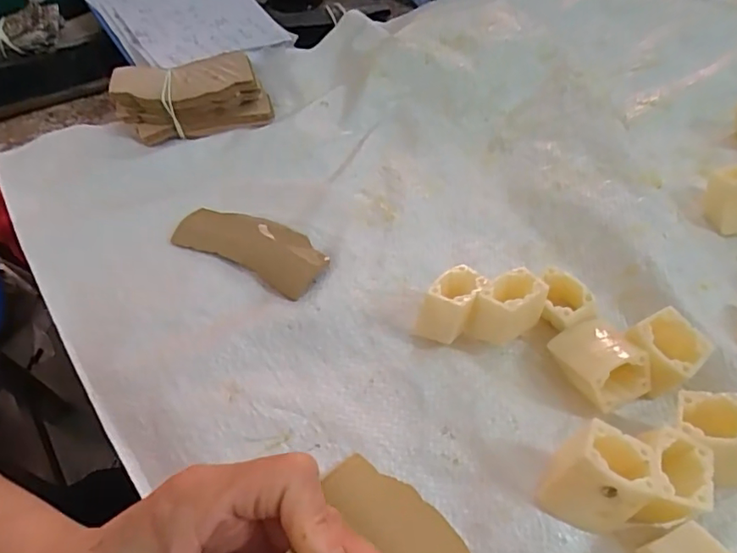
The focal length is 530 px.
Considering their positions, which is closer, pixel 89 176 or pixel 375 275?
pixel 375 275

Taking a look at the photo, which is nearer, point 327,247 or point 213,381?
point 213,381

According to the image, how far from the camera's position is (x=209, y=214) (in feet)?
1.267

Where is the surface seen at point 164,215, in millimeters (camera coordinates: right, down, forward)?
(-149, -45, 388)

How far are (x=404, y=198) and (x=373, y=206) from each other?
26 millimetres

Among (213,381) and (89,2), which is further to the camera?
(89,2)

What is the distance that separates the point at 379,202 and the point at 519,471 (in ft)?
0.688

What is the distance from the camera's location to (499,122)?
0.458 meters

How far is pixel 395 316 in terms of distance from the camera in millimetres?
333

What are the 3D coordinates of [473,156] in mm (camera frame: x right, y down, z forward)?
(85, -98, 432)

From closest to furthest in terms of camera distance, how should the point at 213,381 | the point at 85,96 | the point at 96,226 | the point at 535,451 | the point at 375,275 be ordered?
the point at 535,451 → the point at 213,381 → the point at 375,275 → the point at 96,226 → the point at 85,96

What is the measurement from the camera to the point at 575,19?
562 mm

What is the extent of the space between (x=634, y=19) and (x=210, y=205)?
510 millimetres

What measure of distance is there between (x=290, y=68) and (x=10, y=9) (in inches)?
11.52

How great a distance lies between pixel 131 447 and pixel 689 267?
35.1cm

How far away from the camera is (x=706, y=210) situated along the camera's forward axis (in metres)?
0.393

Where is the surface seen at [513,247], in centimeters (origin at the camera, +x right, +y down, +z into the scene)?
(10.6, -2.1, 38.4)

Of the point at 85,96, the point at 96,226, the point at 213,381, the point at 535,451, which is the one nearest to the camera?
the point at 535,451

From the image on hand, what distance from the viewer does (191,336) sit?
323 mm

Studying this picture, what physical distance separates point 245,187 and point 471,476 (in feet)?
0.858

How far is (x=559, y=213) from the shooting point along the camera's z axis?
0.384 metres

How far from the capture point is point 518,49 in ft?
1.578

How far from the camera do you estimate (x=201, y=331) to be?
1.064 feet
